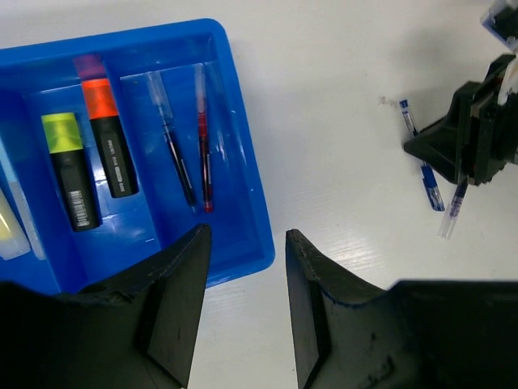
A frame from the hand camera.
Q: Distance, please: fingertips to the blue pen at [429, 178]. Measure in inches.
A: 12.8 inches.
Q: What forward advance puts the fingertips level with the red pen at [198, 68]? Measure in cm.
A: 20.7 centimetres.
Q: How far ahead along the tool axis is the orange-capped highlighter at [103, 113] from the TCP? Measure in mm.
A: 148 millimetres.
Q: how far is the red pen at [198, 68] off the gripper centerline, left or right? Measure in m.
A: Left by 0.054 metres.
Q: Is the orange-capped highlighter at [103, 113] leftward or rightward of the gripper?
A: Left.
